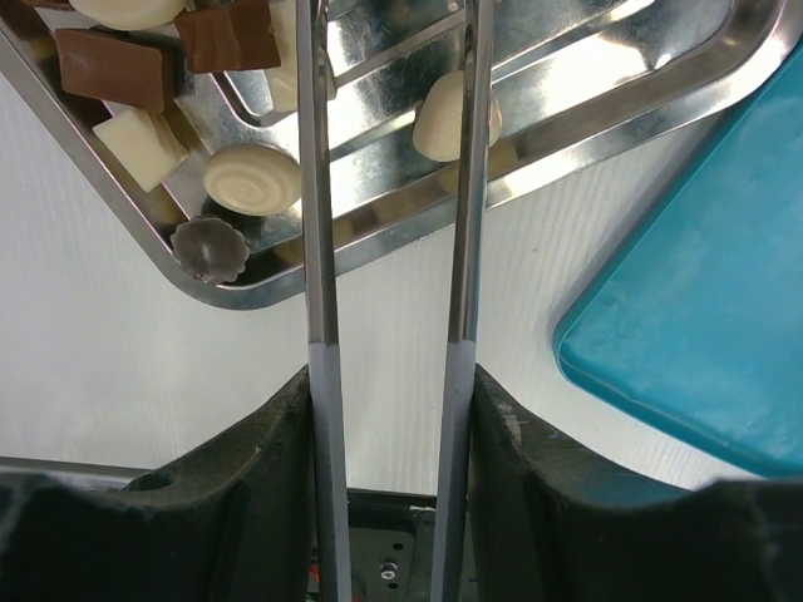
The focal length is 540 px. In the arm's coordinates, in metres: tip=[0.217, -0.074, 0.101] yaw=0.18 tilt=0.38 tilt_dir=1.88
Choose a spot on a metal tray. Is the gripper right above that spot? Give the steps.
Metal tray: pixel (615, 68)
Going straight down, the gripper lands at: (404, 252)
Offset right in the picture ≈ 0.075 m
Offset up in the picture ≈ 0.069 m
Picture right, in the arm's axes = (cos(yaw), sin(yaw)) = (cos(0.18), sin(0.18)) = (0.984, 0.179)
Picture up, in the arm's axes = (-sin(yaw), cos(yaw)) = (-0.179, 0.984)
Move = offset right · picture right + offset up · picture up = 0.075 · (0.984, 0.179) + 0.069 · (-0.179, 0.984) = (0.061, 0.081) m
Goal = tip + move = (0.217, -0.074) + (0.061, 0.081) = (0.278, 0.007) m
Length of the move = √(0.061² + 0.081²) = 0.101 m
Lined up (within 0.02 m)? 0.101 ≥ 0.02, so no
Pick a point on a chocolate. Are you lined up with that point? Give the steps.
Chocolate: pixel (116, 69)
Going straight down, the gripper lands at: (404, 252)
Offset right in the picture ≈ -0.097 m
Offset up in the picture ≈ 0.070 m
Picture right, in the arm's axes = (cos(yaw), sin(yaw)) = (cos(0.18), sin(0.18)) = (0.984, 0.179)
Picture up, in the arm's axes = (-sin(yaw), cos(yaw)) = (-0.179, 0.984)
Move = offset right · picture right + offset up · picture up = -0.097 · (0.984, 0.179) + 0.070 · (-0.179, 0.984) = (-0.108, 0.052) m
Goal = tip + move = (0.217, -0.074) + (-0.108, 0.052) = (0.109, -0.022) m
Length of the move = √((-0.108)² + 0.052²) = 0.120 m
Lined up (within 0.02 m)? 0.120 ≥ 0.02, so no
